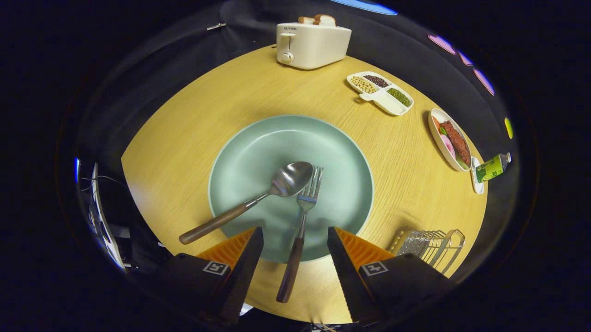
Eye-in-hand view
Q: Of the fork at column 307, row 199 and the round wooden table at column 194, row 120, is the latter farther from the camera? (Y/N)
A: Y
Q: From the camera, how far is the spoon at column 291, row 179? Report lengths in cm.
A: 17.6 cm
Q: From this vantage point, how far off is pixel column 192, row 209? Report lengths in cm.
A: 17.1 cm
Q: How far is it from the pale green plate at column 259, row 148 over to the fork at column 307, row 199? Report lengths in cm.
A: 10.0 cm
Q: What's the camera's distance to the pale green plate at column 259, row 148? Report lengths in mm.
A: 198 mm
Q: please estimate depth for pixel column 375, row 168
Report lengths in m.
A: 0.205 m
